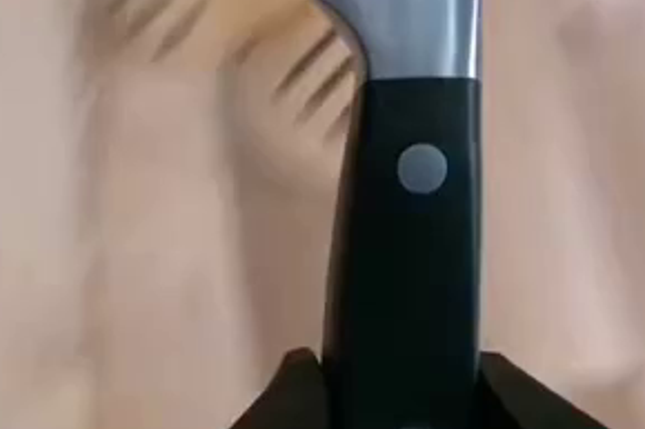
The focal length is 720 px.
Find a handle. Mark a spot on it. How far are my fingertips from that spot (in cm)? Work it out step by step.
Where the fingertips would meet: at (408, 378), depth ≈ 10.9 cm
Handle: at (403, 298), depth ≈ 9.0 cm
Forward = object depth − fingertip depth = 9.0 − 10.9 = -1.9 cm
Right of the fingertips ≈ -0.2 cm
Down from the fingertips ≈ -1.3 cm
Straight-line distance = √(forward² + right² + down²) = √((-1.9)² + (-0.2)² + (-1.3)²) = 2.3 cm
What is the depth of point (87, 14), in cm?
26.1
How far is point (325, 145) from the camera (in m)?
0.263
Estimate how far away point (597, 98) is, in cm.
28.9
